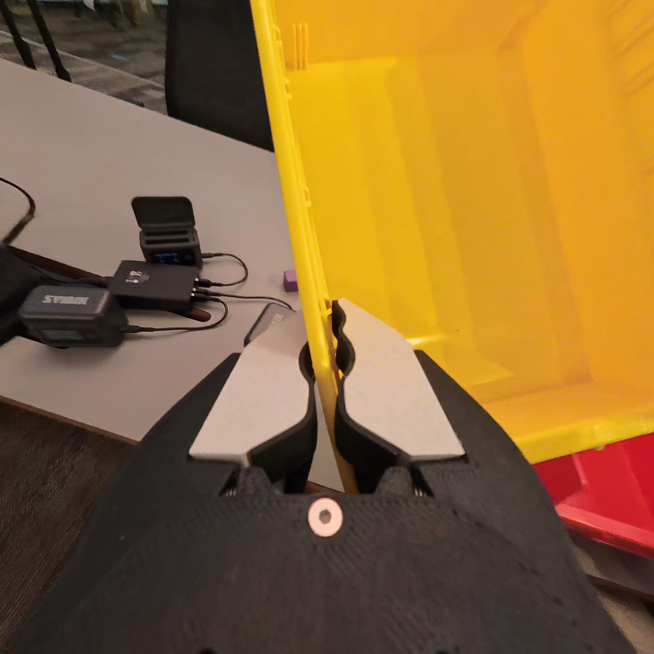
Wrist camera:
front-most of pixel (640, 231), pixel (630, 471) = pixel (640, 231)
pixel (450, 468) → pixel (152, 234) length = 46.9 centimeters
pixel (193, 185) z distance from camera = 57.3 centimeters
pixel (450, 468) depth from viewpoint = 6.0 centimeters
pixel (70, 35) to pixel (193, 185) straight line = 458.6 centimeters
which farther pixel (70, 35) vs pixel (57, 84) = pixel (70, 35)
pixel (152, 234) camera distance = 39.8 centimeters
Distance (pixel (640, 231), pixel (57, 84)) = 121.5 centimeters
